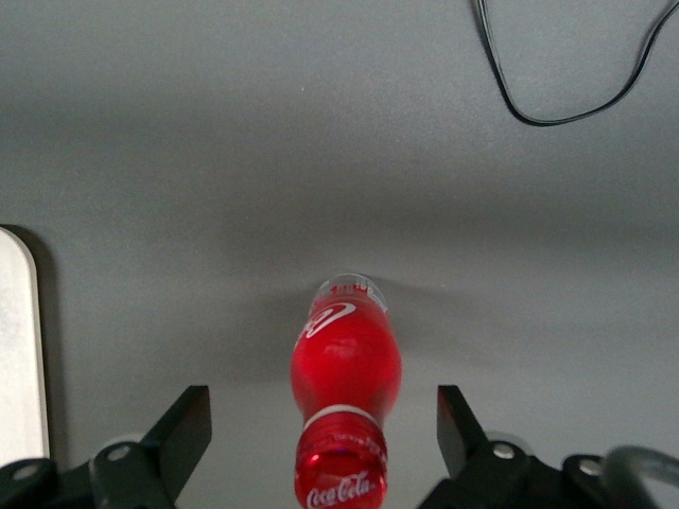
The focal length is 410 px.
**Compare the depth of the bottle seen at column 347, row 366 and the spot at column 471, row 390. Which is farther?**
spot at column 471, row 390

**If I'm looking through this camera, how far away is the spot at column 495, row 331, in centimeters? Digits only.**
29.4

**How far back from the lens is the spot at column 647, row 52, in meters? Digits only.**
0.263

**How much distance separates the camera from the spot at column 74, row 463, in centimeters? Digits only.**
31.4

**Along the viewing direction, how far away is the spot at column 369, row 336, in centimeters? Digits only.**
17.0

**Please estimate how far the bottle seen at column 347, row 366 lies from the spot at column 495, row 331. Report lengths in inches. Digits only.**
6.9

